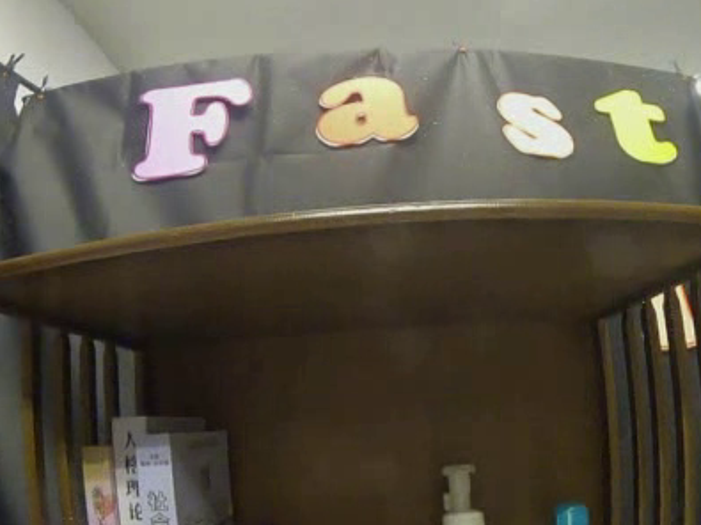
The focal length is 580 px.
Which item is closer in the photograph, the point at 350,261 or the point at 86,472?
the point at 350,261

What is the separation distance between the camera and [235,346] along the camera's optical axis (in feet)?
2.132

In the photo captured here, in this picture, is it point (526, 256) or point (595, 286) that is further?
point (595, 286)

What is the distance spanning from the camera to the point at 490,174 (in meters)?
1.254

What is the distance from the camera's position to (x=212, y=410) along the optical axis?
2.047 feet

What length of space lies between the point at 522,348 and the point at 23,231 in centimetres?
106.0

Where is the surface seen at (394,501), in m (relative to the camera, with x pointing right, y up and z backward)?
(0.050, -0.294, -0.579)

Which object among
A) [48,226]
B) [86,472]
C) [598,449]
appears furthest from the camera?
[48,226]

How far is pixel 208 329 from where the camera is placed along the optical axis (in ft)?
1.896

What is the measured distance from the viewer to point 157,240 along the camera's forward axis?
0.336 meters

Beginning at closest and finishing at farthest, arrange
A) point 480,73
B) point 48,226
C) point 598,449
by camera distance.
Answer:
point 598,449 → point 48,226 → point 480,73

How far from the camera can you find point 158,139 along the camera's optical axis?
131.9cm

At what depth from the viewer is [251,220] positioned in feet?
1.094

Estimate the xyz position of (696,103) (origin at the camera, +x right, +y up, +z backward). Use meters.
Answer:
(0.939, 0.598, -1.389)

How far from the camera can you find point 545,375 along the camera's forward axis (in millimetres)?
624

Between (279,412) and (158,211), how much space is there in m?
0.769

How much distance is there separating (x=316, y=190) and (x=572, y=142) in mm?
610

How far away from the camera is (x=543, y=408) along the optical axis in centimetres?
61.0

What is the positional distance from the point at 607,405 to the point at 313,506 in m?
0.355

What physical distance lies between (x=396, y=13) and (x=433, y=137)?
97.2 centimetres

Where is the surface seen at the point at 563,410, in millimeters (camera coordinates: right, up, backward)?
(243, -181, -608)

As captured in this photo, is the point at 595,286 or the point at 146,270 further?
the point at 595,286

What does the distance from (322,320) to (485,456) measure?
0.250m
